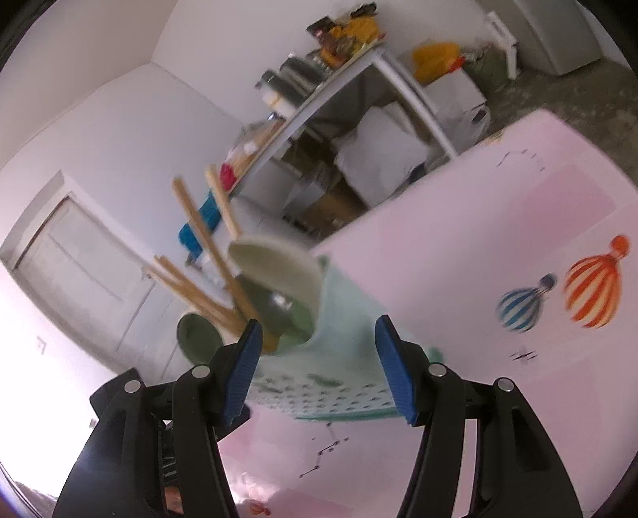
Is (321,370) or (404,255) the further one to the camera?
(404,255)

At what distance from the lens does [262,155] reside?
1042 millimetres

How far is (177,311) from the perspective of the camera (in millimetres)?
1701

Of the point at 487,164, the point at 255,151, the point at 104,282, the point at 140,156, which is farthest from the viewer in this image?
the point at 140,156

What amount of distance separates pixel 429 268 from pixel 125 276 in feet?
6.65

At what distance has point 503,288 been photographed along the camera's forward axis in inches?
6.80

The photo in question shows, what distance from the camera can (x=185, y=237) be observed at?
1.10 meters

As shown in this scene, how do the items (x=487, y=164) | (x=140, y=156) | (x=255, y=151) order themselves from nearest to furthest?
(x=487, y=164)
(x=255, y=151)
(x=140, y=156)

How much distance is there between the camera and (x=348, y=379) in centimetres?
13.7

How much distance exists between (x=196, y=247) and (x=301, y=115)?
0.80 meters

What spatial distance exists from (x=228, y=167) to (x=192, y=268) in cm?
78.0

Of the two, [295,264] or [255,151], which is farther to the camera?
[255,151]

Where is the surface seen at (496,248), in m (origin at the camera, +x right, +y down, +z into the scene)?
(0.176, -0.011, 0.199)

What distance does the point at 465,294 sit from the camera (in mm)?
203

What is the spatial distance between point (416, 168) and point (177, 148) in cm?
193.1

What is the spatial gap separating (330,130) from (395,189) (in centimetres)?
89.1

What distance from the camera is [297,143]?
181.0 centimetres

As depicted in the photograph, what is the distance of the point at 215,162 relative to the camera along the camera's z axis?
1999mm

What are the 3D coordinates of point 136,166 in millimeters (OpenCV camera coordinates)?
(-1463, -756, 1496)

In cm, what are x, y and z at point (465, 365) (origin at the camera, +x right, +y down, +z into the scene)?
(11.9, 8.5, 16.2)

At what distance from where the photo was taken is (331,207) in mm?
1422

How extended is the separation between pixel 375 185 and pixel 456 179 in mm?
1179

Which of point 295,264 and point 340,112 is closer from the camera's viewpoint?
point 295,264
